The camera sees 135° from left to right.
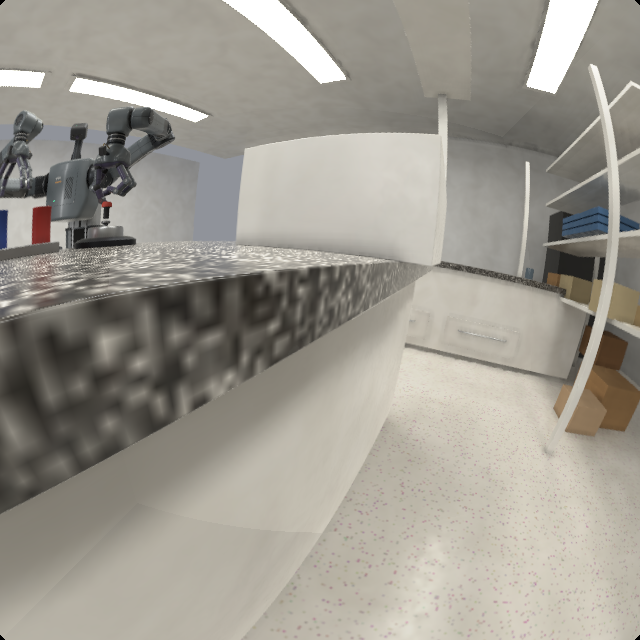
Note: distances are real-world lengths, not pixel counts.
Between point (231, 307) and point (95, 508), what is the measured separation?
0.541 feet

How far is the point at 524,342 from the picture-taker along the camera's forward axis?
2.093 m

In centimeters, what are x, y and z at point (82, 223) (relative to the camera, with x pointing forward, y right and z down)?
(99.8, -128.6, -52.2)

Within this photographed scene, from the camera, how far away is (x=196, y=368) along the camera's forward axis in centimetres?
9.0

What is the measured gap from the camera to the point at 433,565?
59.5 cm

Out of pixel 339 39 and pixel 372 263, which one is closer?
pixel 372 263

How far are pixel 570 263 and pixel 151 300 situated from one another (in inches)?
162.08

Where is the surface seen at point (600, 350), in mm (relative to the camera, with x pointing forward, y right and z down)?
(1457, 2483, 270)

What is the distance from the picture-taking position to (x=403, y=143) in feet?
1.174

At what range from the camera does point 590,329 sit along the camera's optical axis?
1681mm

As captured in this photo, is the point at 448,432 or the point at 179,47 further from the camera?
the point at 179,47

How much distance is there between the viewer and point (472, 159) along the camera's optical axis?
3.641 meters

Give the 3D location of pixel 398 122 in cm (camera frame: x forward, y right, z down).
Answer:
(363.7, 134.3, -337.9)

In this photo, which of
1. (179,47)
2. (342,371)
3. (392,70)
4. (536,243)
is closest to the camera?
(342,371)

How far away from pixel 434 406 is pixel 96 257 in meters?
1.850

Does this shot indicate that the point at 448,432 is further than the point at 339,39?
No

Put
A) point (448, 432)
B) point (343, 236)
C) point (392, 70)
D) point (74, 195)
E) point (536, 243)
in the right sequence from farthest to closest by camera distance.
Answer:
point (536, 243) → point (392, 70) → point (448, 432) → point (74, 195) → point (343, 236)

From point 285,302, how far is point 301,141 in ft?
1.453

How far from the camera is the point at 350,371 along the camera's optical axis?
1.732ft

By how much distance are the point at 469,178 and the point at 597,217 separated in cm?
326.0

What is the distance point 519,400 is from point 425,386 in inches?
32.56

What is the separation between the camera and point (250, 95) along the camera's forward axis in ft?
9.961

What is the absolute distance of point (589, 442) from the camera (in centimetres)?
105.2
